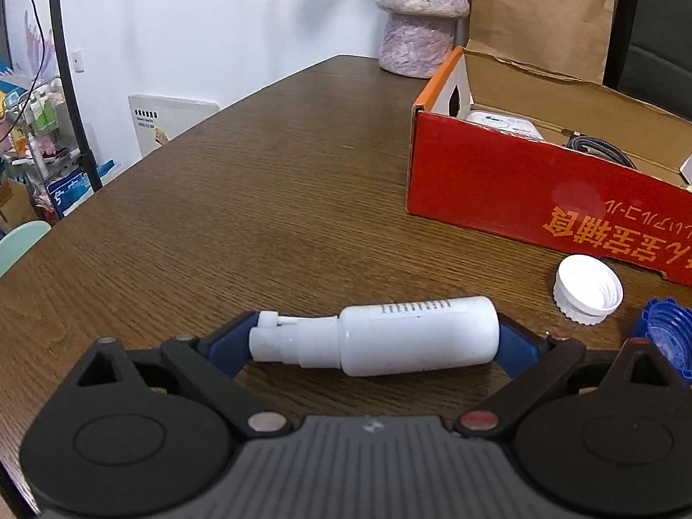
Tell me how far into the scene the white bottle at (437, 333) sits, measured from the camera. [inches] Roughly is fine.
5 in.
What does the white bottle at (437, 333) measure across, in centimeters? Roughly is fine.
3 cm.
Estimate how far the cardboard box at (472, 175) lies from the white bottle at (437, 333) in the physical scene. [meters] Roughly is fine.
0.10 m.
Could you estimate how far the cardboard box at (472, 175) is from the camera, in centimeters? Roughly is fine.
19 cm.
